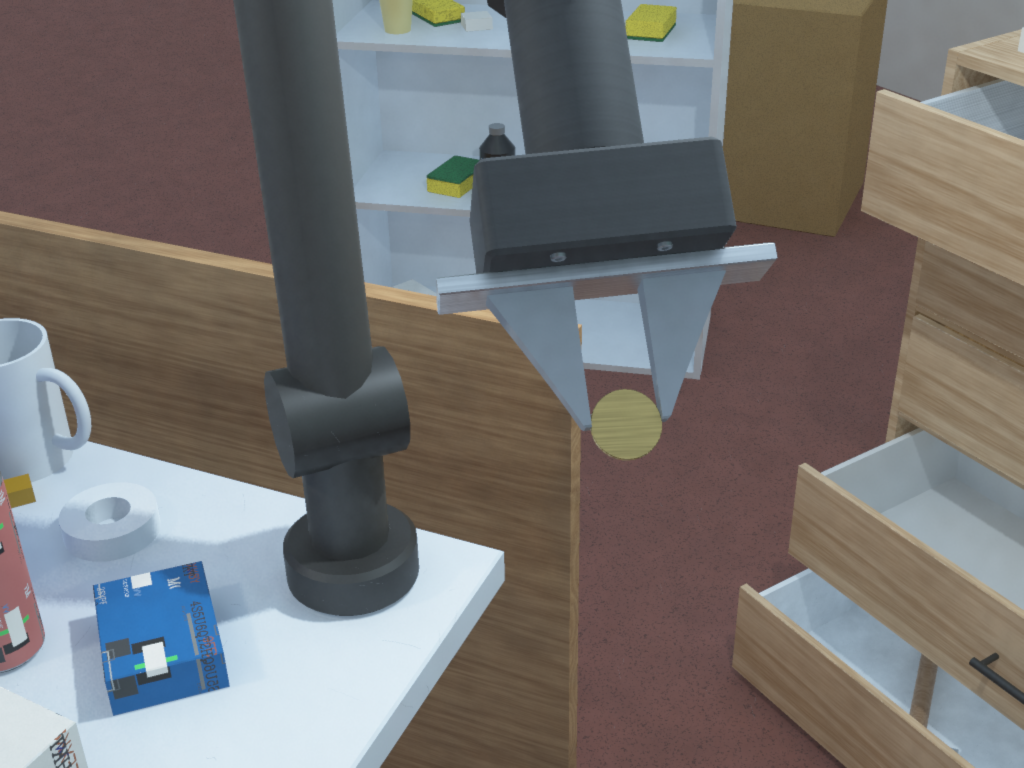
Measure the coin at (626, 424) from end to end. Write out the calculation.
Real size ≈ 2.3 cm
Endpoints: (626, 389), (626, 459)
Apparent size = 459 - 389 = 70 px
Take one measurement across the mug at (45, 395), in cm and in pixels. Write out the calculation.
Real size ≈ 11.3 cm
Endpoints: (45, 330), (45, 476)
Apparent size = 476 - 330 = 146 px
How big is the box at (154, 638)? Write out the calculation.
Real size ≈ 7.0 cm
Endpoints: (101, 650), (216, 624)
Apparent size = √((216 - 101)² + (650 - 624)²) = 118 px
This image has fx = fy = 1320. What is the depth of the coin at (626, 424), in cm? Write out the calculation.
Depth = focal length × real size / apparent size = 1320 × 2.3 / 70 = 43.4 cm
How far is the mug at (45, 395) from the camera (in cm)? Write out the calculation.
Depth = focal length × real size / apparent size = 1320 × 11.3 / 146 = 102.2 cm
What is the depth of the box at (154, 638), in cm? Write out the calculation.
Depth = focal length × real size / apparent size = 1320 × 7.0 / 118 = 78.3 cm
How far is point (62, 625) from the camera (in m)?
0.871
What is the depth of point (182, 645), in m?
0.810
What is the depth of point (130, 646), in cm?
81.0
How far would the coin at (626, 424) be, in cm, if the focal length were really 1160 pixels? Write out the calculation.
Depth = focal length × real size / apparent size = 1160 × 2.3 / 70 = 38.1 cm
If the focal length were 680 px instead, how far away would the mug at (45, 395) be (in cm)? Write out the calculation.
Depth = focal length × real size / apparent size = 680 × 11.3 / 146 = 52.6 cm
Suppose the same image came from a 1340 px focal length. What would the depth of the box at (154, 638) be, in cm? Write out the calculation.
Depth = focal length × real size / apparent size = 1340 × 7.0 / 118 = 79.5 cm
